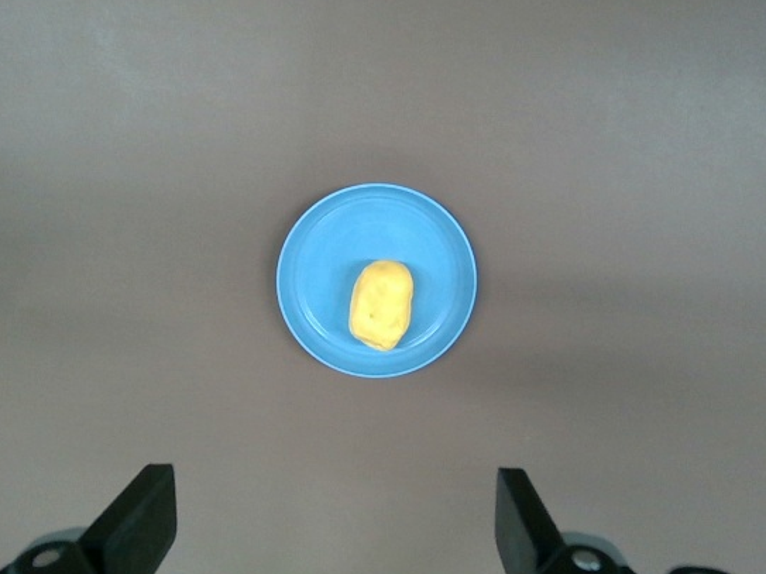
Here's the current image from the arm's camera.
tool tip to the yellow potato seen at column 384, row 285 along axis - 36.0cm
fingers to the light-blue plate seen at column 363, row 224 forward along the gripper's pointing direction - 39.3cm
in-plane offset from the gripper's centerline to the light-blue plate seen at column 363, row 224 - right by 0.0cm and up by 7.0cm
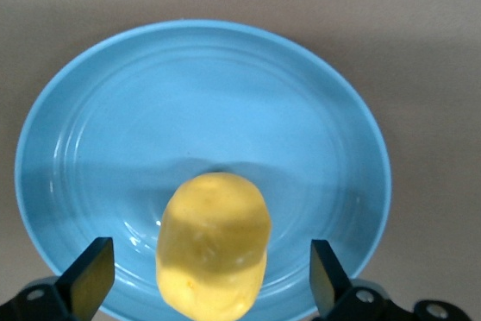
tool tip to the light-blue plate seen at column 169, row 102 along axis - 2.1cm
in-plane offset from the gripper's centerline to the light-blue plate seen at column 169, row 102 - left by 2.5cm and up by 7.0cm
